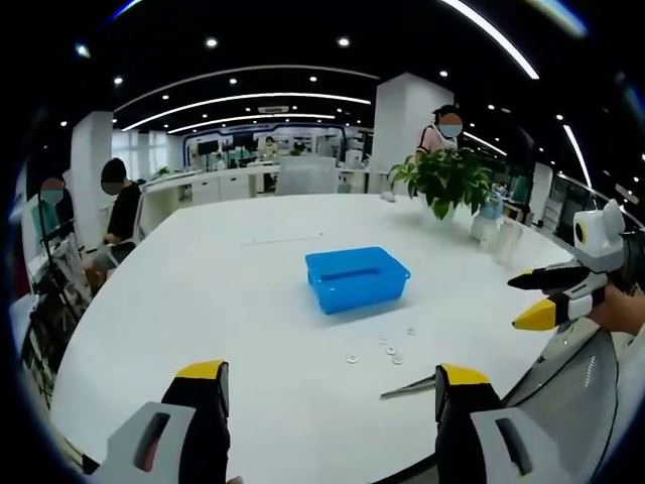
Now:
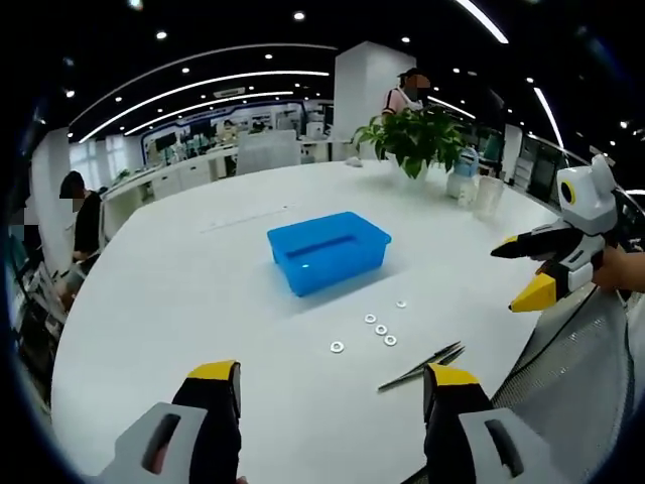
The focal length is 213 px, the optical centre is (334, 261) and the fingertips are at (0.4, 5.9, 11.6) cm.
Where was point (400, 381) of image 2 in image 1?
[400, 392]
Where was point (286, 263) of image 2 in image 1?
[319, 285]
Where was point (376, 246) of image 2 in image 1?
[397, 280]
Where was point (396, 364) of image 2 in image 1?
[400, 379]
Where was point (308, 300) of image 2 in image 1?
[334, 319]
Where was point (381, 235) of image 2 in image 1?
[402, 271]
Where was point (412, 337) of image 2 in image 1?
[417, 359]
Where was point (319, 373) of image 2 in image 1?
[334, 378]
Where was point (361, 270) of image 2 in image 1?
[382, 299]
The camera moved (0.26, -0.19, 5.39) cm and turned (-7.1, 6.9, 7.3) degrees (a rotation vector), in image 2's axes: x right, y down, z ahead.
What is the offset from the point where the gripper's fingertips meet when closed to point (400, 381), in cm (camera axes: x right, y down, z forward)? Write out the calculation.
Match in image 1: (400, 392)
Lens distortion: too large to triangulate
Depth: about 19.6 cm
Right of the camera: about 7.2 cm
Down from the camera: about 12.9 cm
Offset = (right, down, depth) - fingertips = (7.2, 12.9, 19.6) - (0.4, 5.9, 11.6) = (6.8, 7.0, 8.0) cm
If I closed now, would that point be between the fingertips? no
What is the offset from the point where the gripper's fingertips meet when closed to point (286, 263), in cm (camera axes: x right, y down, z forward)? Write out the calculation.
Match in image 1: (319, 285)
Lens distortion: small
With the camera's turn undone = (319, 285) rotated by (7.1, -6.9, -7.3) degrees = (295, 262)
Disparity in x = 295 - 286 = 9 px, too small to triangulate
Depth: about 27.3 cm
Right of the camera = (x - centre x) * depth / focal length = (286 - 334) * 27.3 / 213 = -6.2 cm
Down from the camera = (y - centre y) * depth / focal length = (263 - 261) * 27.3 / 213 = 0.3 cm
Offset = (right, down, depth) - fingertips = (-6.2, 0.3, 27.3) - (0.4, 5.9, 11.6) = (-6.6, -5.6, 15.7) cm
If I closed now, would that point be between the fingertips? no
